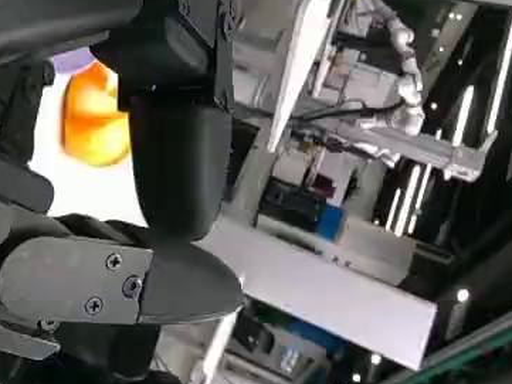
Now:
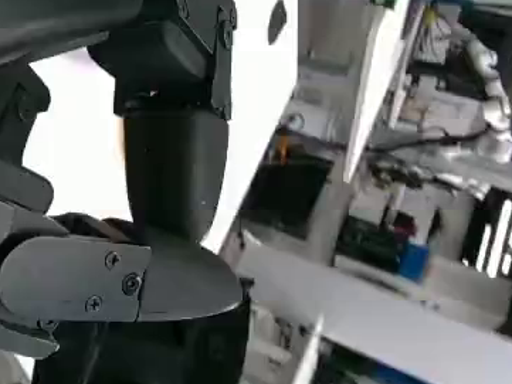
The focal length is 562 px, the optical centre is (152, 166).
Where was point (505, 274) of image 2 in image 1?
[410, 233]
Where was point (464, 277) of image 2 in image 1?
[374, 235]
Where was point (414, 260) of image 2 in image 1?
[330, 219]
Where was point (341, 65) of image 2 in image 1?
[270, 39]
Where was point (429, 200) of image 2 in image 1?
[346, 164]
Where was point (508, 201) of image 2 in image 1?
[417, 167]
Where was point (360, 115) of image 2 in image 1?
[287, 87]
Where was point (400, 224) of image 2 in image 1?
[319, 186]
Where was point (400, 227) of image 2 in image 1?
[319, 188]
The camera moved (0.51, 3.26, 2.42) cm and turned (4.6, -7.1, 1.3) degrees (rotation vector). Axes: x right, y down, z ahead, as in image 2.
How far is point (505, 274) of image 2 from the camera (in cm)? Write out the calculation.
In image 1: (410, 233)
Lens distortion: too large to triangulate
Estimated depth ≈ 432.3 cm
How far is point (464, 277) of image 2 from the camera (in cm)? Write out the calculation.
In image 1: (374, 235)
Lens distortion: small
With the camera's turn undone = (374, 235) rotated by (-4.6, 7.1, -1.3) degrees = (465, 281)
Disparity in y = 281 - 277 = 4 px, too small to triangulate
Estimated depth ≈ 443.7 cm
